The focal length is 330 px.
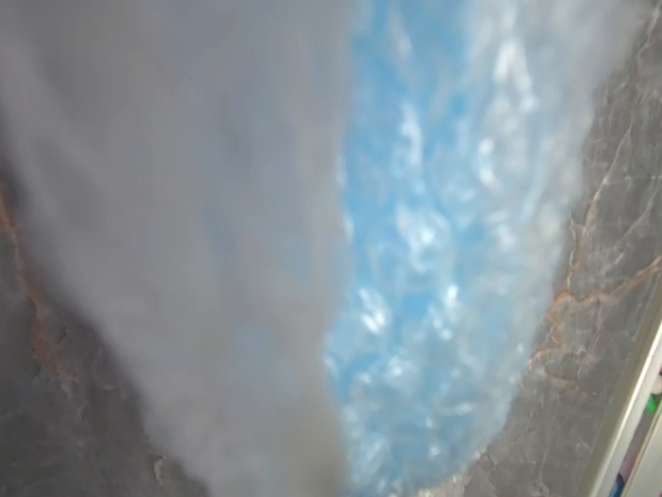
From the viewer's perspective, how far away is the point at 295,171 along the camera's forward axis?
0.121 meters

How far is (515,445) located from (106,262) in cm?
18.9

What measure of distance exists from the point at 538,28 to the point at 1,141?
0.608ft

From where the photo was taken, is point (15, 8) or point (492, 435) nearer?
point (15, 8)

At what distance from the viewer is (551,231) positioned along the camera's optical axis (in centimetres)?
12.9

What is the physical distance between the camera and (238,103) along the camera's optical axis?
116 mm

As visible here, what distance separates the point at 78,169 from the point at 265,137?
0.213 feet

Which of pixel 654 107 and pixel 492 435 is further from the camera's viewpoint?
pixel 492 435

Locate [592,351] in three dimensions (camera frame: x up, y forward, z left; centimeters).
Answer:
(-4.3, 14.2, -11.7)

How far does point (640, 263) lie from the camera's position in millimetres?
134

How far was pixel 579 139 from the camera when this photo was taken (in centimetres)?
12.2

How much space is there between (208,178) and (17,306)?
3.34 inches

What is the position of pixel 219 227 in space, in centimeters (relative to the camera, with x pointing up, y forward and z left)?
(0.7, 12.5, 4.0)

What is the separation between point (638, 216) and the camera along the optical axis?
129 mm

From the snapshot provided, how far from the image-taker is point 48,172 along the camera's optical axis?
0.120m

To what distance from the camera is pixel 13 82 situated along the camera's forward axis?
0.114 metres

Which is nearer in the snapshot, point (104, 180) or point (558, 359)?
point (104, 180)

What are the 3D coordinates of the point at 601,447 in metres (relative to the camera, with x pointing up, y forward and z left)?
(-0.093, 0.156, -0.135)

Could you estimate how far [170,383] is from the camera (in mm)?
138

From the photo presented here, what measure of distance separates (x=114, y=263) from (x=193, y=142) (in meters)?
0.051

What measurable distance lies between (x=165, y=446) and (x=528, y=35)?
8.08 inches
